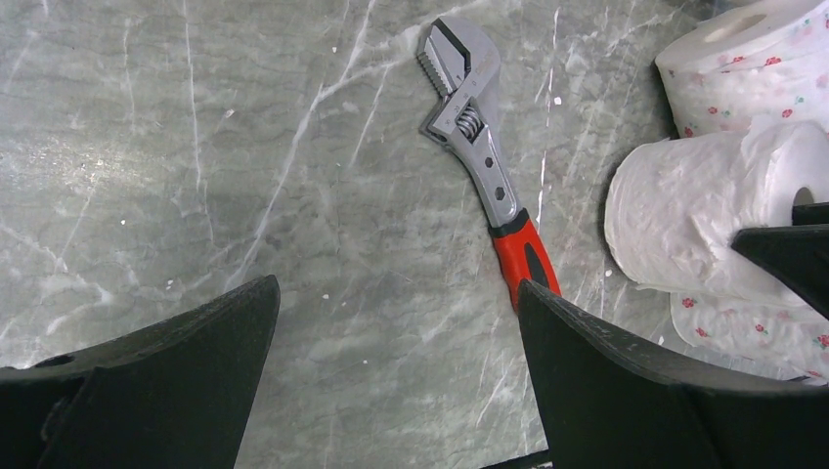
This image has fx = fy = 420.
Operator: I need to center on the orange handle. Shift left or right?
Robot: Right
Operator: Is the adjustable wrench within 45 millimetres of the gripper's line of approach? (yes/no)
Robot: Yes
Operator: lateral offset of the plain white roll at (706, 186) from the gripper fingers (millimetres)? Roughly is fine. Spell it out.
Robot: One hundred eighty-seven millimetres to the right
